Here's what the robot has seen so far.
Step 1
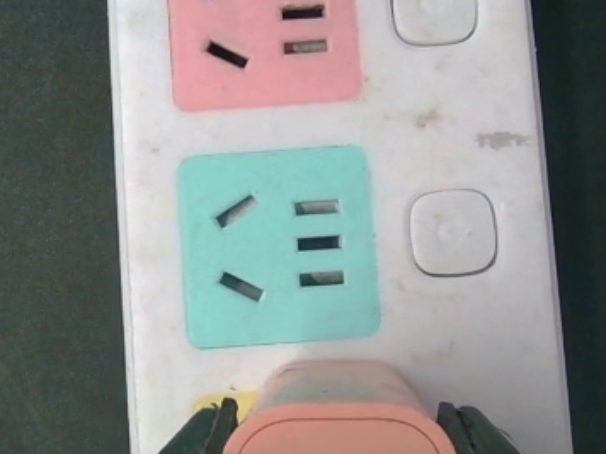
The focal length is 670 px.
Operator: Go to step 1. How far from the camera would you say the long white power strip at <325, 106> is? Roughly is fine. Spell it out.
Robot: Five inches.
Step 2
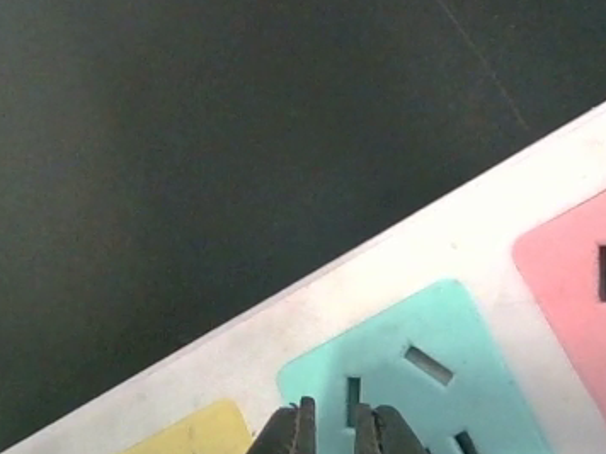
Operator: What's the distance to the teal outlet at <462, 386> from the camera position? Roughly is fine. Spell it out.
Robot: Four inches.
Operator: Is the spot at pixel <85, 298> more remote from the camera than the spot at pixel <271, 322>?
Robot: Yes.
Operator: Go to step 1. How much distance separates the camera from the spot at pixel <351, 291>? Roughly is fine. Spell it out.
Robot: Five inches.
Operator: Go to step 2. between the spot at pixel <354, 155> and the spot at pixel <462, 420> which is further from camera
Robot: The spot at pixel <354, 155>.
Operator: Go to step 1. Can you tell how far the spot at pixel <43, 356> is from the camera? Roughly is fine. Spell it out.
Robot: Six inches.
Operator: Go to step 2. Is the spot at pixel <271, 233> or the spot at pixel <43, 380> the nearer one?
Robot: The spot at pixel <271, 233>.
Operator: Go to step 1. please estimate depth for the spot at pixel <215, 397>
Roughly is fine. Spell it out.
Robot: Five inches.
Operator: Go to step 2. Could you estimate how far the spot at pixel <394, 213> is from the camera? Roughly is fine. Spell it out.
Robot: Five inches.
